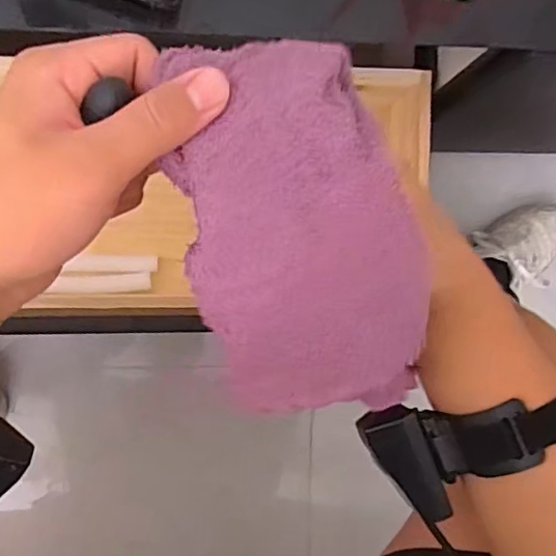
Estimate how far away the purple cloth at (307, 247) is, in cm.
22.8
